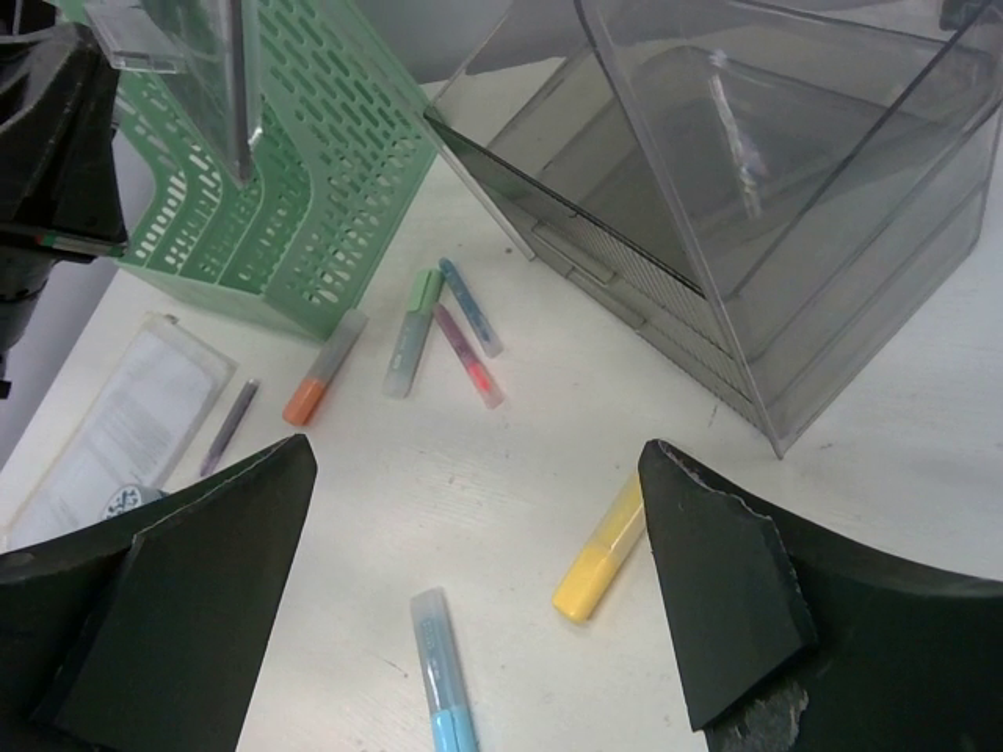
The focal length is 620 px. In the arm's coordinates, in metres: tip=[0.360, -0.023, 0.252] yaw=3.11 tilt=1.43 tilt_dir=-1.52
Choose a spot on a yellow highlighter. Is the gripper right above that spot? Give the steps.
Yellow highlighter: pixel (593, 571)
Spot straight below the gripper: (700, 611)
Error right in the image: about -0.054 m
Error up in the image: about 0.024 m
Image right, in the arm's axes = (cos(yaw), sin(yaw)) = (cos(3.11), sin(3.11)) = (-1.000, 0.032)
Image up, in the arm's axes = (-sin(yaw), cos(yaw)) = (-0.032, -1.000)
Move = error right * image right + error up * image up = -0.054 * (-1.000, 0.032) + 0.024 * (-0.032, -1.000) = (0.053, -0.026) m
Target = tip + move = (0.360, -0.023) + (0.053, -0.026) = (0.413, -0.049) m
Length of the move = sqrt(0.053^2 + (-0.026)^2) = 0.059 m
Lined up (within 0.02 m)? 0.059 >= 0.02, so no
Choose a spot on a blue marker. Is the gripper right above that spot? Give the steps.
Blue marker: pixel (478, 321)
Spot straight below the gripper: (700, 611)
Error right in the image: about -0.137 m
Error up in the image: about 0.229 m
Image right, in the arm's axes = (cos(yaw), sin(yaw)) = (cos(3.11), sin(3.11)) = (-1.000, 0.032)
Image up, in the arm's axes = (-sin(yaw), cos(yaw)) = (-0.032, -1.000)
Move = error right * image right + error up * image up = -0.137 * (-1.000, 0.032) + 0.229 * (-0.032, -1.000) = (0.130, -0.233) m
Target = tip + move = (0.360, -0.023) + (0.130, -0.233) = (0.490, -0.256) m
Length of the move = sqrt(0.130^2 + (-0.233)^2) = 0.267 m
Lined up (within 0.02 m)? 0.267 >= 0.02, so no
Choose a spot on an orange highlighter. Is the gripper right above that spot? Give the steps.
Orange highlighter: pixel (298, 414)
Spot straight below the gripper: (700, 611)
Error right in the image: about -0.317 m
Error up in the image: about 0.187 m
Image right, in the arm's axes = (cos(yaw), sin(yaw)) = (cos(3.11), sin(3.11)) = (-1.000, 0.032)
Image up, in the arm's axes = (-sin(yaw), cos(yaw)) = (-0.032, -1.000)
Move = error right * image right + error up * image up = -0.317 * (-1.000, 0.032) + 0.187 * (-0.032, -1.000) = (0.311, -0.197) m
Target = tip + move = (0.360, -0.023) + (0.311, -0.197) = (0.671, -0.220) m
Length of the move = sqrt(0.311^2 + (-0.197)^2) = 0.368 m
Lined up (within 0.02 m)? 0.368 >= 0.02, so no
